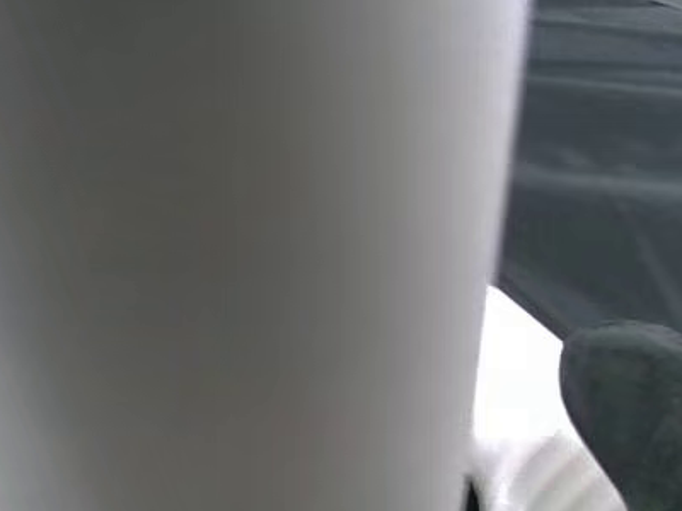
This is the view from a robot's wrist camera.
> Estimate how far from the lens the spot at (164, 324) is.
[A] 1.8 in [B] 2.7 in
[A] 1.8 in
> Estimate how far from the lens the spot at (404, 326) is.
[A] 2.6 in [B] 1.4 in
[A] 2.6 in
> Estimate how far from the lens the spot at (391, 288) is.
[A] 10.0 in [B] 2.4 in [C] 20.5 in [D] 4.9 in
[B] 2.4 in
